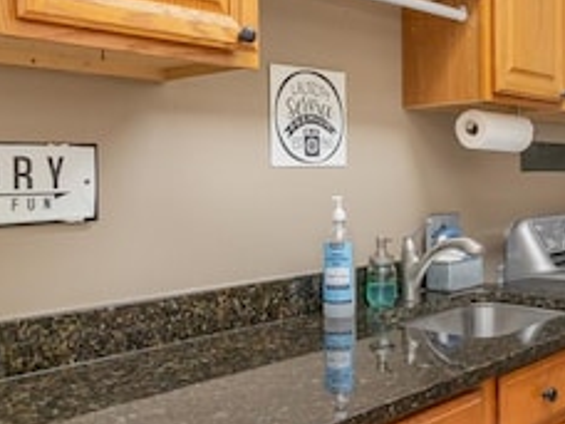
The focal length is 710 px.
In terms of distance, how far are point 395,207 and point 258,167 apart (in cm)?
47

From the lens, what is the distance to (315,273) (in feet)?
5.99

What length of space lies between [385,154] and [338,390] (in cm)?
95

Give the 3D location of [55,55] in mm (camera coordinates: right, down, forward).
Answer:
(-365, -268, 1322)

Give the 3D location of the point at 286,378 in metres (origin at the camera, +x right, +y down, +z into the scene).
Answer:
(0.02, 0.28, 1.26)

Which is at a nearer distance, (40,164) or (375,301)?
(40,164)

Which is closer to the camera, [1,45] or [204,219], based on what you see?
[1,45]

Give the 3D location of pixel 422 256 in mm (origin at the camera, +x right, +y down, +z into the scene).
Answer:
(404, 127, 2001)

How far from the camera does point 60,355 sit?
1.44m

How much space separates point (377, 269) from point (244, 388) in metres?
0.72

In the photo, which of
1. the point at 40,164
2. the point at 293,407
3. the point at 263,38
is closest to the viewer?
the point at 293,407

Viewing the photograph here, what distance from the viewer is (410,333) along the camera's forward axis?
5.10 ft

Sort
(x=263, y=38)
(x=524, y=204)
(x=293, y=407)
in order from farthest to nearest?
(x=524, y=204)
(x=263, y=38)
(x=293, y=407)

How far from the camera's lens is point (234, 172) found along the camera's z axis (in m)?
1.69

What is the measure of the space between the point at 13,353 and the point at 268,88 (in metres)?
0.76

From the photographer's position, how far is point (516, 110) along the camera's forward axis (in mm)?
2112

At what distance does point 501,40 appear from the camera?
5.97ft

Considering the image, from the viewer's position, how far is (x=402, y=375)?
1.24 meters

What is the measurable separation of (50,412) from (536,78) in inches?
57.7

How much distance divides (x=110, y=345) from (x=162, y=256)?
205mm

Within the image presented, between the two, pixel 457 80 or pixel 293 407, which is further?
pixel 457 80

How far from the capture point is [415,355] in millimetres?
1363

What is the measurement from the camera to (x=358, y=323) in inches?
65.6
